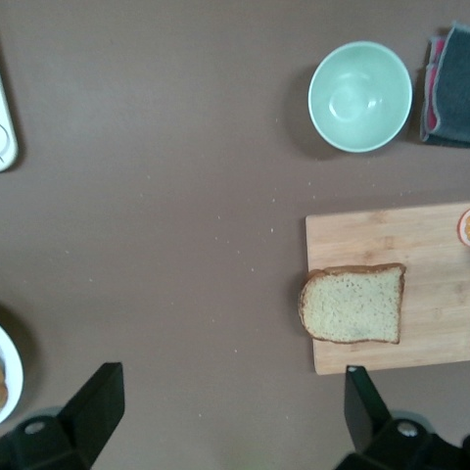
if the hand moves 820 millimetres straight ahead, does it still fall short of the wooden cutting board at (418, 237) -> no
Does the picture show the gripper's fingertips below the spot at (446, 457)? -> no
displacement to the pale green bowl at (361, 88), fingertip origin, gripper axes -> right by 136 millimetres; up by 207 millimetres; forward by 329 millimetres
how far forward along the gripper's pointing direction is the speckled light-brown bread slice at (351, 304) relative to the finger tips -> 347 millimetres
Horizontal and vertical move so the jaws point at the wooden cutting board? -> right by 227 millimetres; up by 18 millimetres
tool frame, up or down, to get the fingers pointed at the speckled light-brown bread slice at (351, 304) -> down
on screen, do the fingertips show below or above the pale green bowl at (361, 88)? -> below
